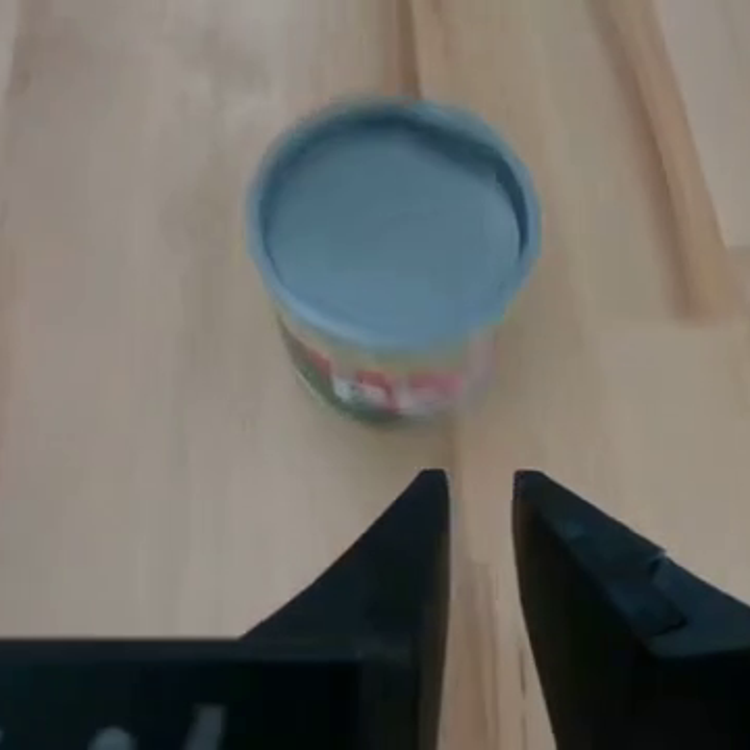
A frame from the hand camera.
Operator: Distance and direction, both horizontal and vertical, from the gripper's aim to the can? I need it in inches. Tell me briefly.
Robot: To face the can head-on, the hand should translate 0.7 inches left and 1.5 inches up.
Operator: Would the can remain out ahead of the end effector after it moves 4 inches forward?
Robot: Nope
